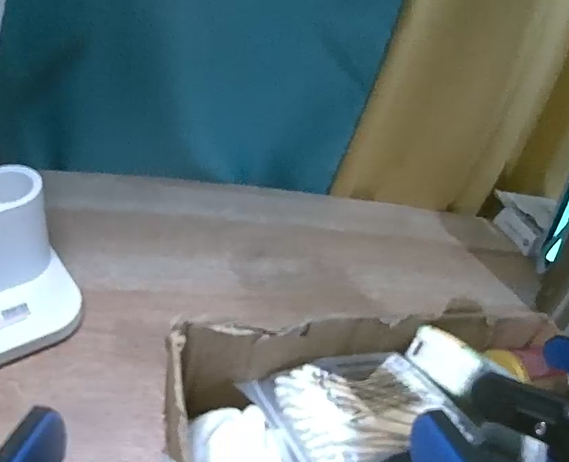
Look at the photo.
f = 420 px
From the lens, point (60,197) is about 0.337 meters away.
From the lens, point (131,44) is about 0.314 meters away.
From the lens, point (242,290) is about 0.302 meters away.
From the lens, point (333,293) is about 0.328 meters away.
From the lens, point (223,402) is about 0.200 meters away.
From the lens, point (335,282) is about 0.340 meters away.
